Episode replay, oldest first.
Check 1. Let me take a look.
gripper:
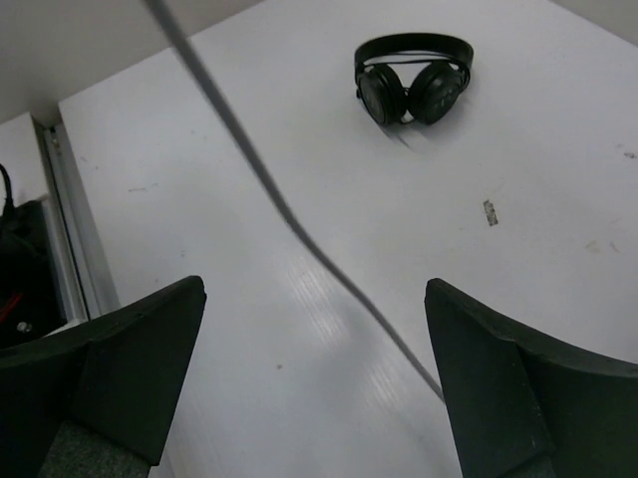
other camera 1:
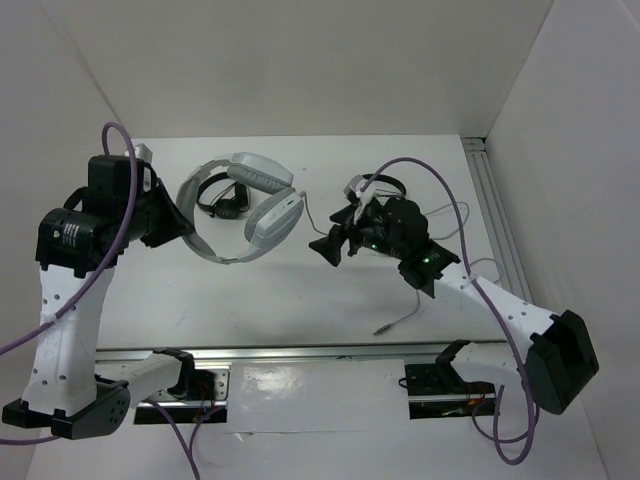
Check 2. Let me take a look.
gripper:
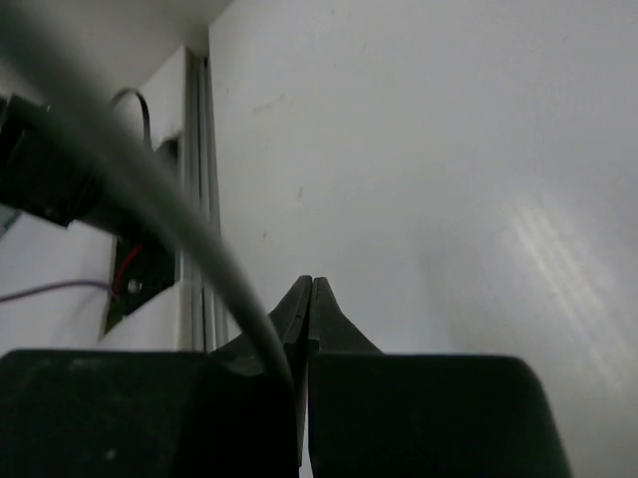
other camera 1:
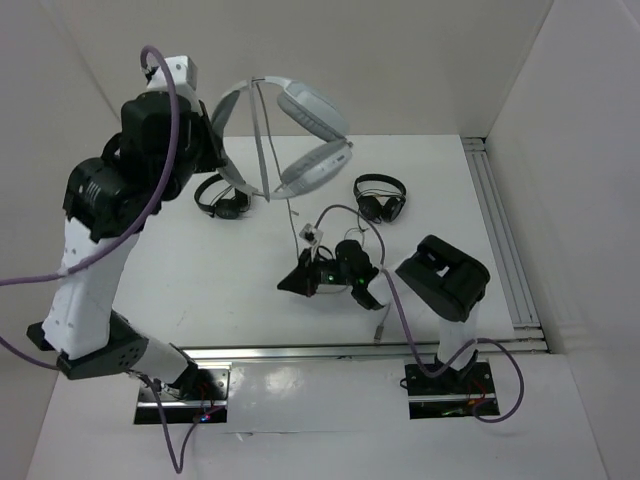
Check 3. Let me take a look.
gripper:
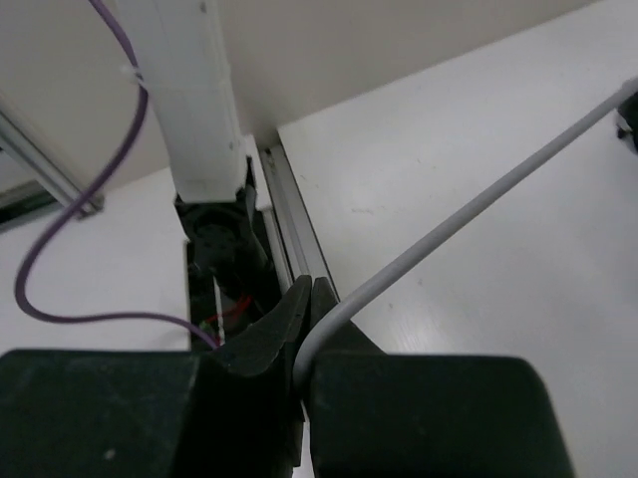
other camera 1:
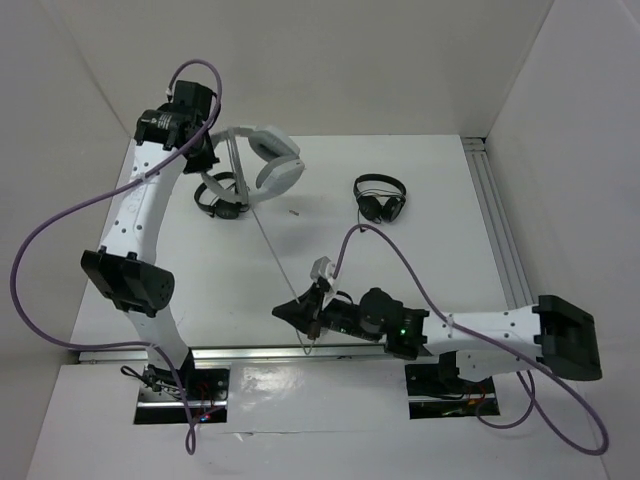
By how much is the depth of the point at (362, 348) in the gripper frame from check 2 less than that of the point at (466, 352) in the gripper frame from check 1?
0.9in
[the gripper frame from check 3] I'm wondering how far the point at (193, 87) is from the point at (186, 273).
11.2in
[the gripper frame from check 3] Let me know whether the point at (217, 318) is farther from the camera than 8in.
Yes
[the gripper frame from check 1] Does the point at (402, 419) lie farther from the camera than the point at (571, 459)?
Yes
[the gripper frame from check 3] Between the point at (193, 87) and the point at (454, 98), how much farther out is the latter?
12.8in
